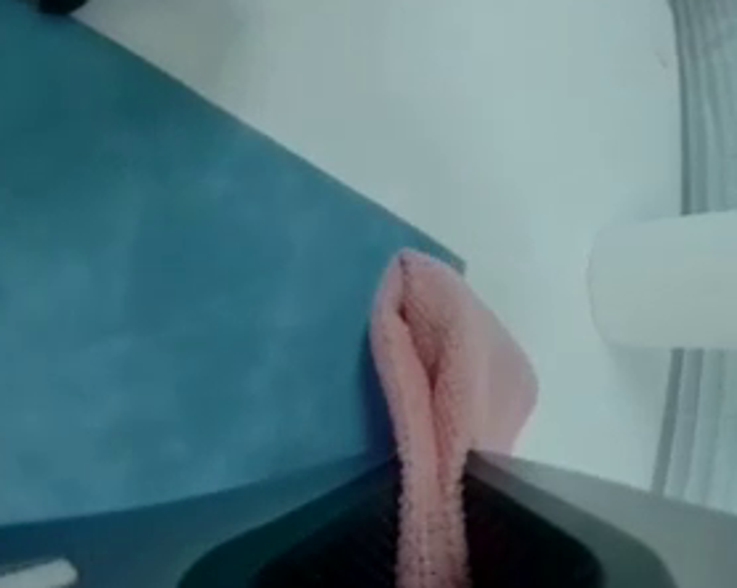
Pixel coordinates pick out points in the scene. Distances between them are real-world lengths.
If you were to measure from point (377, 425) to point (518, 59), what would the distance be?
0.221 m

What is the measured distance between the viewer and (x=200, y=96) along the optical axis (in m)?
0.111

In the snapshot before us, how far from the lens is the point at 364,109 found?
15.1 cm

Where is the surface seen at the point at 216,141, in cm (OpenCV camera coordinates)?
(-4.7, -4.5, 11.5)

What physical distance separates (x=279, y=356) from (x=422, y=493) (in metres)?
0.059

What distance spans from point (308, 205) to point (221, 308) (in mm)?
44

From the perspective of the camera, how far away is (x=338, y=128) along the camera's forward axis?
0.145 m

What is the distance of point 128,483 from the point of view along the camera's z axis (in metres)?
0.100

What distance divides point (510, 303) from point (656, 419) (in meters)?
0.273

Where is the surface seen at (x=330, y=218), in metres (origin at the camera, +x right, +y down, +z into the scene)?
(-0.014, -0.026, 0.137)

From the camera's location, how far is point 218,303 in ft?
0.380

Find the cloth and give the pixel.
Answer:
[438,388]

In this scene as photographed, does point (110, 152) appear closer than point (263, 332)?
Yes

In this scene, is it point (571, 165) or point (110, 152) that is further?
point (571, 165)

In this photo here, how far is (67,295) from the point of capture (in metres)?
0.093

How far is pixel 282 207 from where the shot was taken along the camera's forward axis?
0.418 ft

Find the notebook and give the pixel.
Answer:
[33, 266]

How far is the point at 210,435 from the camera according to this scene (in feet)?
0.372
